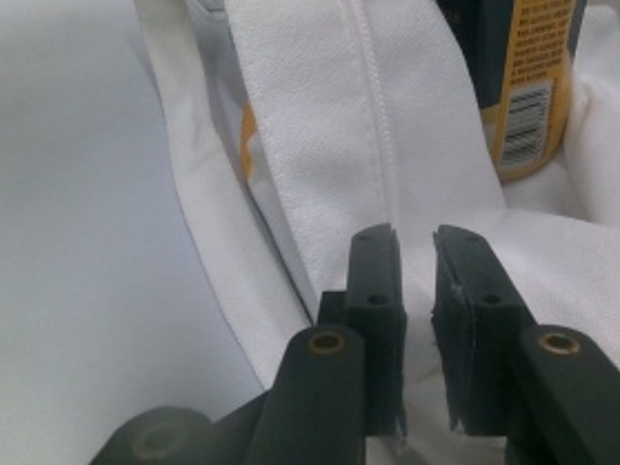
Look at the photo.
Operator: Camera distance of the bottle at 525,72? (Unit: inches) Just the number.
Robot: 5.6
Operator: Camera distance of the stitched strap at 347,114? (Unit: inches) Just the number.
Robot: 4.4
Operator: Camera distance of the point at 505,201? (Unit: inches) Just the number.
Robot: 6.6
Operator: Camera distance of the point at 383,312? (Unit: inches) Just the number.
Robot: 3.0
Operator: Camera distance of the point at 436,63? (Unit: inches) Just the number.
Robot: 4.9
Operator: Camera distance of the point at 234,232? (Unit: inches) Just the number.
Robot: 6.8
